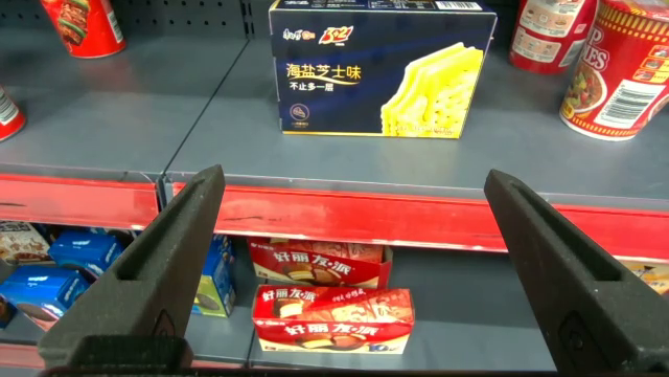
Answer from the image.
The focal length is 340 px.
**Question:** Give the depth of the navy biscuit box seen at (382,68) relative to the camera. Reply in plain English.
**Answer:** 277 millimetres, roughly.

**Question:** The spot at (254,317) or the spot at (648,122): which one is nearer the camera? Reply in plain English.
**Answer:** The spot at (648,122), it seems.

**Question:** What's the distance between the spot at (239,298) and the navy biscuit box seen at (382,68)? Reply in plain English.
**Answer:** About 513 millimetres, straight-line.

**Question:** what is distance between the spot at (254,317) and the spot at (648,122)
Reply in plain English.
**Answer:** Roughly 511 millimetres.

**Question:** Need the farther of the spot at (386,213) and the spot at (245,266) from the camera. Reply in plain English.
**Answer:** It would be the spot at (245,266).

